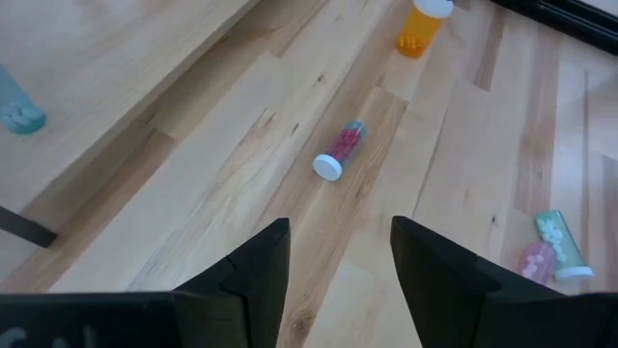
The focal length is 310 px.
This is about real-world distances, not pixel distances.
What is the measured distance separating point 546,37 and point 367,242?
0.462m

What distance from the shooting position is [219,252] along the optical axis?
24.6cm

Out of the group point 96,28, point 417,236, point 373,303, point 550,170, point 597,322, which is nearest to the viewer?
point 597,322

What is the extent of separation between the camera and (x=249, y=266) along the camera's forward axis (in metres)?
0.070

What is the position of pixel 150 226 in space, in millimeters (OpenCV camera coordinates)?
(-128, 39, 246)

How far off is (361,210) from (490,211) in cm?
13.4

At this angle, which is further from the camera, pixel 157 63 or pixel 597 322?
pixel 157 63

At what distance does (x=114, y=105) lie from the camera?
0.785ft

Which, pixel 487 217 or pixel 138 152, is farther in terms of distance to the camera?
pixel 487 217

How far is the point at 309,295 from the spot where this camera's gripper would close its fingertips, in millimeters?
153

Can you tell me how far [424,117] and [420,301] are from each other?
30.5 centimetres

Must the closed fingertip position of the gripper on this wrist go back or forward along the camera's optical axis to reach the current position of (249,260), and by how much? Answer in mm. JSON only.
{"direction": "back", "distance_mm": 37}

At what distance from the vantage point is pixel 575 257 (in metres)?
0.278

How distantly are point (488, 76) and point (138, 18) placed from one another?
1.347 ft

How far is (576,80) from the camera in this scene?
43.8cm

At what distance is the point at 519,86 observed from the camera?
410mm

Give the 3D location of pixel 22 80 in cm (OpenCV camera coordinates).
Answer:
(-22.0, -7.3, 23.6)

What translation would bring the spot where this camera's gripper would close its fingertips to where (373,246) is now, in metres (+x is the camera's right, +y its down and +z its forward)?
(0.043, 0.041, 0.161)

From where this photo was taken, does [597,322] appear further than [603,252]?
No

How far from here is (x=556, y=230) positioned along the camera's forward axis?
29.7 centimetres

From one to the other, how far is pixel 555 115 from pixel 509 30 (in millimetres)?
162

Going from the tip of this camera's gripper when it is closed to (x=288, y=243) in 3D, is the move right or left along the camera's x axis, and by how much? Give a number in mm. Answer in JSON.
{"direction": "left", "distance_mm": 17}

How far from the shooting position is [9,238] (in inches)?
8.86

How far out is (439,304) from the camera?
74mm

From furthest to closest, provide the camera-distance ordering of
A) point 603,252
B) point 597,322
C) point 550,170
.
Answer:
1. point 550,170
2. point 603,252
3. point 597,322

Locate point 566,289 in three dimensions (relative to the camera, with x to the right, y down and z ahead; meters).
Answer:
(0.232, 0.102, 0.282)
